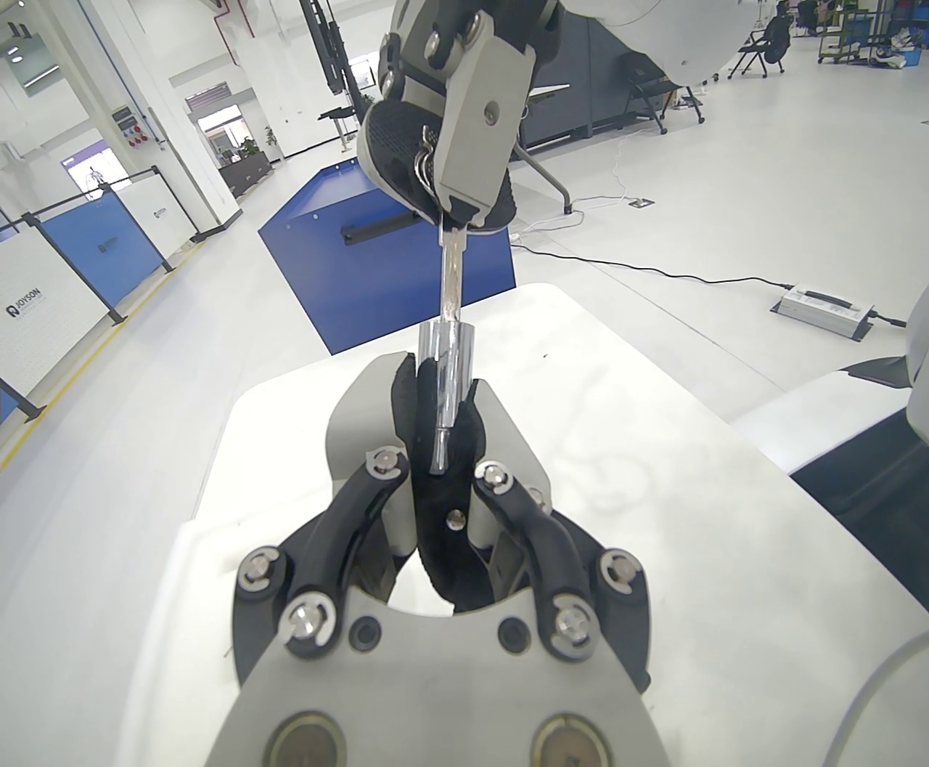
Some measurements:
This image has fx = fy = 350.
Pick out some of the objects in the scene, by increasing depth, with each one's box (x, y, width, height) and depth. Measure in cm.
blue partition panel: [259, 161, 256, 193]; 64.4 cm
black office chair: [619, 52, 86, 83]; 324.8 cm
blue partition panel: [43, 194, 118, 112]; 337.2 cm
white partition panel: [116, 175, 80, 83]; 419.5 cm
green potted plant: [240, 138, 21, 20]; 572.8 cm

